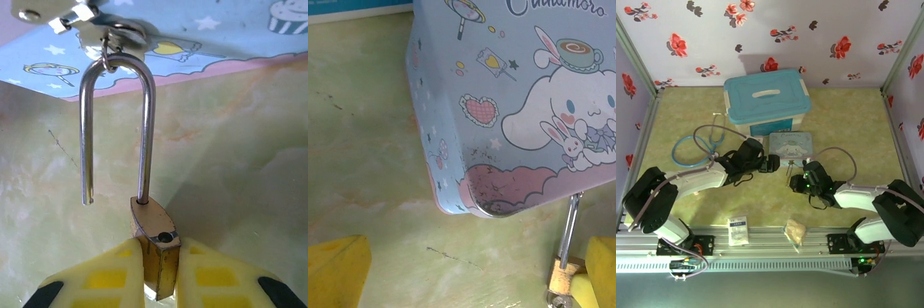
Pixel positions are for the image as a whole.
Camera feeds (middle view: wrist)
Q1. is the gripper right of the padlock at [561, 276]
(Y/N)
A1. N.

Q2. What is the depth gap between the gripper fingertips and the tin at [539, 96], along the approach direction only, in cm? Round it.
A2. 6 cm.

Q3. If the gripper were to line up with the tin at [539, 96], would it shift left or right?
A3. Right.

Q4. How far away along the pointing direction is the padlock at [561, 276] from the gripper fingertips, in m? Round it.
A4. 0.05 m.

